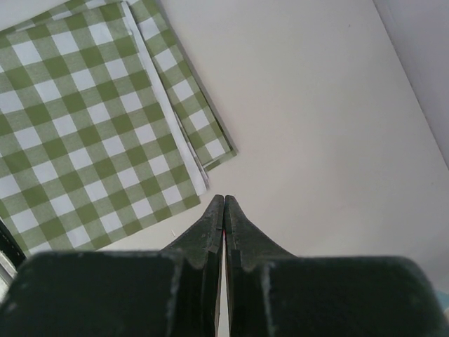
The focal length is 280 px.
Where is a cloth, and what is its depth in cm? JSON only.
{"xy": [99, 165], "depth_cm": 39.1}
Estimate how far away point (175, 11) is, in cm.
41.2
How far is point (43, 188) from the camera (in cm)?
37.2
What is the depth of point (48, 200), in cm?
37.5
